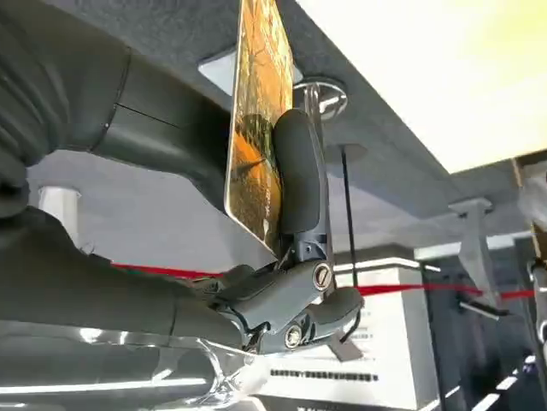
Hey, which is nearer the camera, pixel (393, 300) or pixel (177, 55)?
Pixel (177, 55)
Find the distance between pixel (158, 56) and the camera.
1.40m
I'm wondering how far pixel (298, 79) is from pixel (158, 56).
0.56m
